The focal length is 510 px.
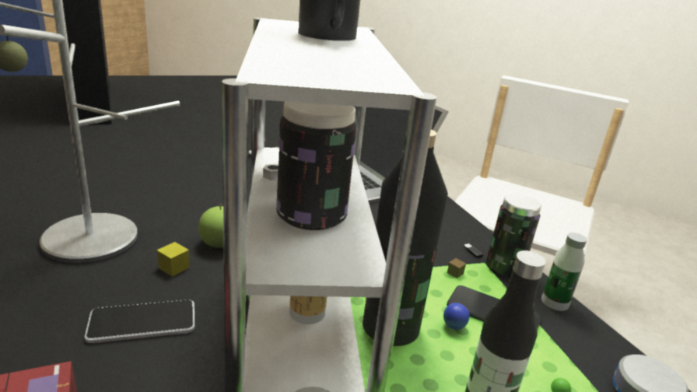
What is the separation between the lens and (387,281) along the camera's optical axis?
503mm

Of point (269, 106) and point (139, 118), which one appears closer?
point (139, 118)

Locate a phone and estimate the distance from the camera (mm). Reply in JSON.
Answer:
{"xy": [140, 321], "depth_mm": 726}

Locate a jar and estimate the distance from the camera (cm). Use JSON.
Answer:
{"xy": [315, 164], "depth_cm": 55.8}

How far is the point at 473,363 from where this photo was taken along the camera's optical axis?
2.032ft

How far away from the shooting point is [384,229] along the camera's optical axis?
67.7cm

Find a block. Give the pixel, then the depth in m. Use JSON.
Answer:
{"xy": [173, 259], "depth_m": 0.829}

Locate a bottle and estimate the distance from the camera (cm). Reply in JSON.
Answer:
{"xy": [565, 273], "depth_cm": 83.0}

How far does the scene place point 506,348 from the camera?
1.866ft

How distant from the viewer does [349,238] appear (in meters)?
0.593

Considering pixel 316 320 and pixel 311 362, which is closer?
pixel 311 362

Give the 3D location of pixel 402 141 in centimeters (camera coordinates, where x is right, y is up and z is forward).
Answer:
(12.9, 13.1, 122.6)

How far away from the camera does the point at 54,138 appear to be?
130.6cm

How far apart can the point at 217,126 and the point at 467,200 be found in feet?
2.882

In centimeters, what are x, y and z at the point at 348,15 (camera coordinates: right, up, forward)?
(0.0, 21.8, 62.1)

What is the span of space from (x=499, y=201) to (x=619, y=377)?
3.755ft

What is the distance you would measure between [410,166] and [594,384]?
48.7cm

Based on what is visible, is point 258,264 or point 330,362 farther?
point 330,362

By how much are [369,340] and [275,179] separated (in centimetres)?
27.0

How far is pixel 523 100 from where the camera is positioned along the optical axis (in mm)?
1829

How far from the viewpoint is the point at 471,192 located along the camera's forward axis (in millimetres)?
1856
